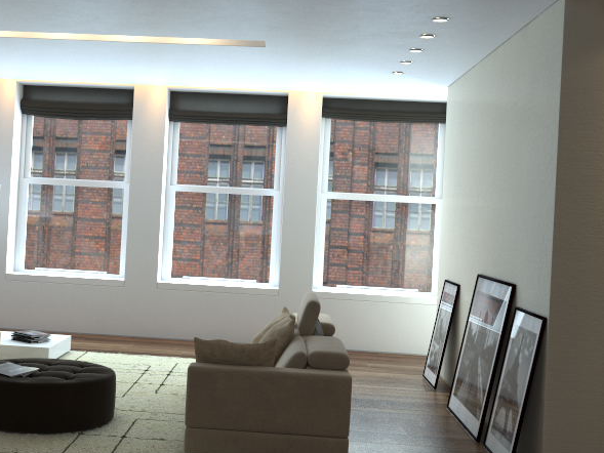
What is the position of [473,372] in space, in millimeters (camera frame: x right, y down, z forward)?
(1312, 1126, 7197)

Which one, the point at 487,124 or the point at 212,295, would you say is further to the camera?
the point at 212,295

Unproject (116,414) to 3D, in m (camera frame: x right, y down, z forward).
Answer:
(-1.35, 1.38, 6.57)

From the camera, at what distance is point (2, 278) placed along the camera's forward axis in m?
10.7

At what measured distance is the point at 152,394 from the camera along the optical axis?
7415 mm

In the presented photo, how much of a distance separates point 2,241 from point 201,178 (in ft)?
8.28

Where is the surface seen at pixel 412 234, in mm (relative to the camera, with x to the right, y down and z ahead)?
(1322, 91, 11124)

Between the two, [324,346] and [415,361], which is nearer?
[324,346]

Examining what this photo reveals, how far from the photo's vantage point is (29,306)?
1070 centimetres

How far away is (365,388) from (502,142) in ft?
8.63

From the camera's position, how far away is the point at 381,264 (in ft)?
36.5

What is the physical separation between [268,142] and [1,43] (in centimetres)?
384

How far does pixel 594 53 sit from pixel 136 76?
18.0 feet

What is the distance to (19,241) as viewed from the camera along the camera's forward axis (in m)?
11.0

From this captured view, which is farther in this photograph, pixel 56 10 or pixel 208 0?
pixel 56 10

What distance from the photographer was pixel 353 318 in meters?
10.8

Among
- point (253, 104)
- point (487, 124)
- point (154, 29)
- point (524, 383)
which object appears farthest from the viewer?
point (253, 104)

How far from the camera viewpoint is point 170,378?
814 cm

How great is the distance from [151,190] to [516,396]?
5.85 m

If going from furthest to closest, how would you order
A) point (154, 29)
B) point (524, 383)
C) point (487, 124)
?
point (487, 124) → point (154, 29) → point (524, 383)

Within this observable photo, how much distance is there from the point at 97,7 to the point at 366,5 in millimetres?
1962

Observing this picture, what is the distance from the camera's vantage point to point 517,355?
6.24 metres

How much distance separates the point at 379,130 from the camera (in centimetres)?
1114
